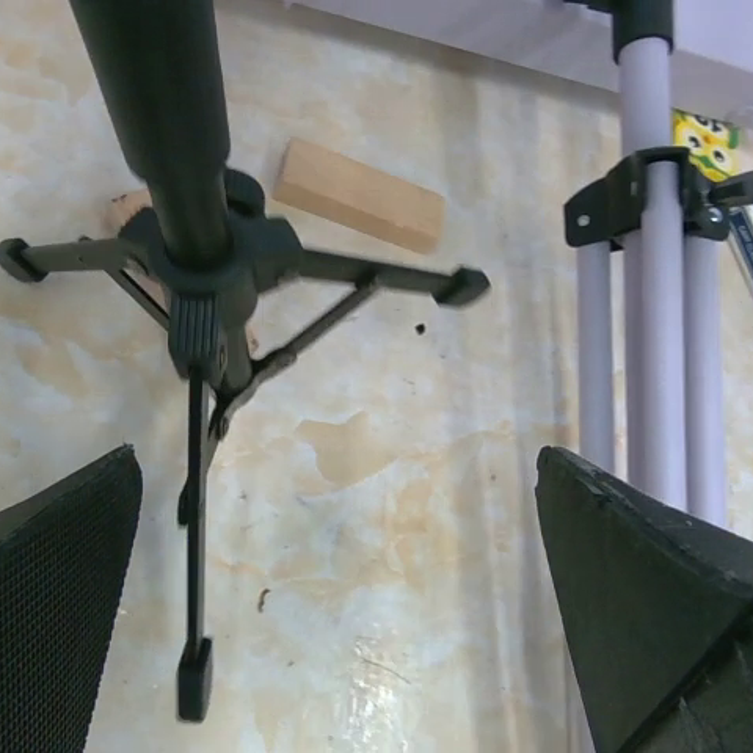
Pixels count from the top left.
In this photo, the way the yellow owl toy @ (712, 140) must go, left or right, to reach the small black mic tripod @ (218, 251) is left.
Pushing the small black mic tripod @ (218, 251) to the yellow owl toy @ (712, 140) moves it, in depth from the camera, farther
